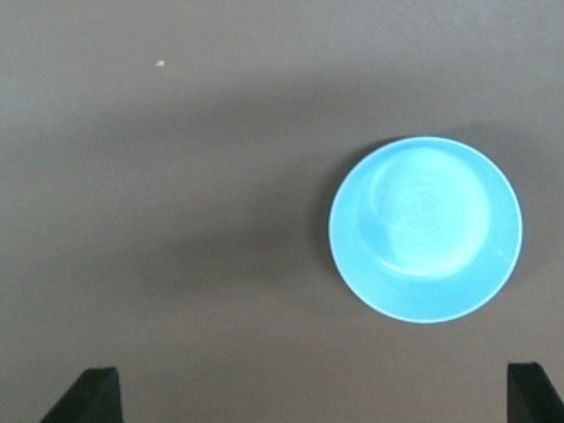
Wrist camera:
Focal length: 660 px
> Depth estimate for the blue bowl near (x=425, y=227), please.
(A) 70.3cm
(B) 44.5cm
(B) 44.5cm
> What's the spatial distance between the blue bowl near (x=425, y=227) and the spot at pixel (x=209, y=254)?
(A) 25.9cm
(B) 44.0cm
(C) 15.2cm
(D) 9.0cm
(C) 15.2cm
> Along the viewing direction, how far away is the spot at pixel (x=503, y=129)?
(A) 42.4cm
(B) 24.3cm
(A) 42.4cm
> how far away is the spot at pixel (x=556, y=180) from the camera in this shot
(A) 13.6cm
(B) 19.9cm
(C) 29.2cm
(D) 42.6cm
(D) 42.6cm
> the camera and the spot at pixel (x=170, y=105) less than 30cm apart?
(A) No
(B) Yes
(A) No
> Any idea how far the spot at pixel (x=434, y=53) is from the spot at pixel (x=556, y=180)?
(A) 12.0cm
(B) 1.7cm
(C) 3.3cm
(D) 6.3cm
(A) 12.0cm
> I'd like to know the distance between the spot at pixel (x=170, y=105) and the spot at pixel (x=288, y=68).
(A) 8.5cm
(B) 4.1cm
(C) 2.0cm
(A) 8.5cm
